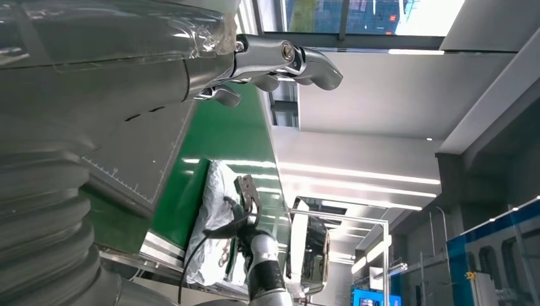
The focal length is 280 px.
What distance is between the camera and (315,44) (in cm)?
288.4
